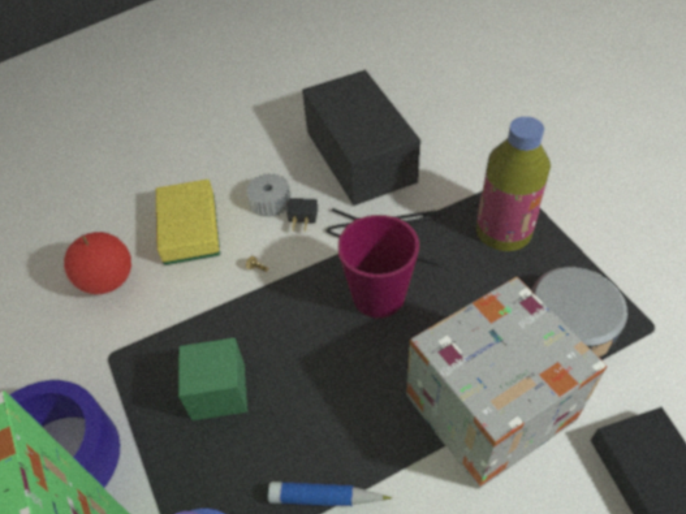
> If you measured from the camera, would the box located at (362, 137) or the surface at (591, 389) be closer? Reply in plain English.
The surface at (591, 389) is in front.
> How far off is the block located at (212, 379) from whoever took this picture? Reply in plain English.
I'd estimate 533 mm.
> camera to the surface at (557, 333) distance pls
Reply in plain English.
The surface at (557, 333) sits about 488 mm away.
> I'd like the distance from the camera to the surface at (534, 212). Reply in plain English.
Looks like 626 mm.
> With the surface at (659, 469) as zero, what's the depth of the surface at (672, 68)? Reply in plain English.
Roughly 345 mm farther from the camera.
